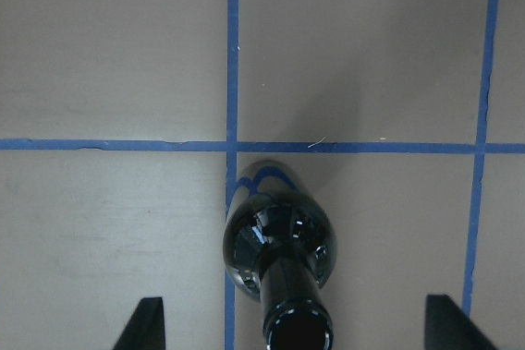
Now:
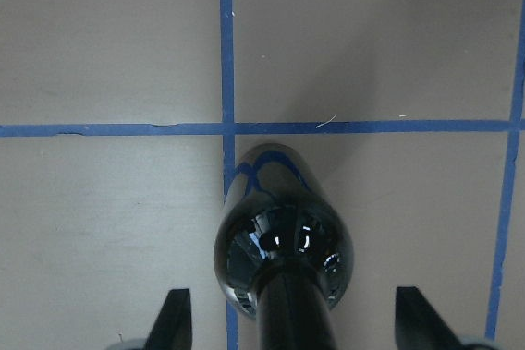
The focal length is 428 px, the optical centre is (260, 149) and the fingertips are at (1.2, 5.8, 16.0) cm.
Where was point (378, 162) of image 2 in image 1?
[362, 178]
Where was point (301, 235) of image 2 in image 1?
[295, 227]
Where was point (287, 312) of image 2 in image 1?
[283, 281]
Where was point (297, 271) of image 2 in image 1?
[291, 250]
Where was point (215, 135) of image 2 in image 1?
[220, 152]
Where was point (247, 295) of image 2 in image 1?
[251, 275]
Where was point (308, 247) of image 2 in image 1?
[301, 234]
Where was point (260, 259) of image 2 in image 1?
[260, 245]
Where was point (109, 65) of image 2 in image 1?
[129, 89]
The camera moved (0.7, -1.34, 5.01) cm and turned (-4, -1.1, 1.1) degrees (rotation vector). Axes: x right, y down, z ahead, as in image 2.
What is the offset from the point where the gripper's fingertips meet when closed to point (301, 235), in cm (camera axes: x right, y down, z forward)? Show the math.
Match in image 1: (295, 227)
Lens distortion: small
With the camera's turn undone = (295, 227) rotated by (4, 1.1, -1.1) degrees = (304, 196)
Parallax in y = 196 − 235 = -39 px
Pixels from centre = 196 − 149 = 47 px
Depth = (focal length × move down − pixels from centre × move ahead) / parallax = (428 × (-1.34) − 47 × 5.01) / (-39) = (-573.52 − 235.47) / (-39) = -808.99 / (-39) = 20.7 cm
Right of the camera = (x − centre x) × depth / focal length = (301 − 260) × 20.7 / 428 = 2.0 cm
Down from the camera = (y − centre y) × depth / focal length = (235 − 149) × 20.7 / 428 = 4.2 cm
From the fingertips = (right, down, depth) − fingertips = (2.0, 4.2, 20.7) − (1.2, 5.8, 16.0) = (0.8, -1.6, 4.7) cm
Between the fingers? no
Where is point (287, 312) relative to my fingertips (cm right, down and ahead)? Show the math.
Match in image 1: (283, 281)
Lens distortion: small
With the camera's turn undone = (283, 281) rotated by (4, 1.1, -1.1) degrees = (293, 249)
Parallax in y = 249 − 312 = -63 px
Pixels from centre = 249 − 149 = 100 px
Depth = (focal length × move down − pixels from centre × move ahead) / parallax = (428 × (-1.34) − 100 × 5.01) / (-63) = (-573.52 − 501) / (-63) = -1074.52 / (-63) = 17.1 cm
Right of the camera = (x − centre x) × depth / focal length = (287 − 260) × 17.1 / 428 = 1.1 cm
Down from the camera = (y − centre y) × depth / focal length = (312 − 149) × 17.1 / 428 = 6.5 cm
From the fingertips = (right, down, depth) − fingertips = (1.1, 6.5, 17.1) − (1.2, 5.8, 16.0) = (-0.1, 0.7, 1.1) cm
Between the fingers? maybe
